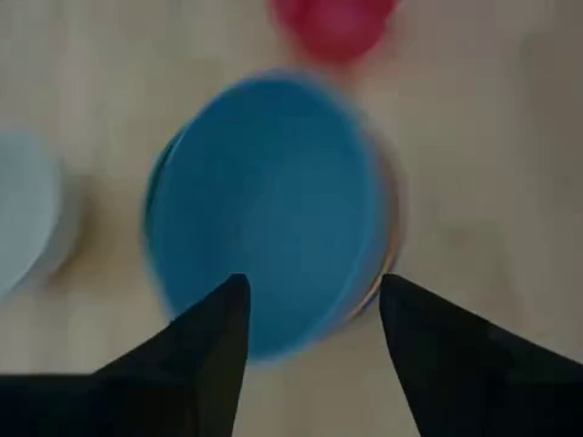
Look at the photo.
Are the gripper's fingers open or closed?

The gripper's fingers are open, with a gap between them.

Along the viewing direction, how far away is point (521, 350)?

65 millimetres

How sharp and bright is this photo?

The photo is blurry and rather dim.

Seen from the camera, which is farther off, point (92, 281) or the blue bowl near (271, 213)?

point (92, 281)

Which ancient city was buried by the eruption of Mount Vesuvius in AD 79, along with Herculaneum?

Pompeii was buried by that eruption.

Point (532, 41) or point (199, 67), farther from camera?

point (199, 67)

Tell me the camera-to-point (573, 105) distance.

325 millimetres

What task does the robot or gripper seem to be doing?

It seems to be picking up or stacking bowls on a table.

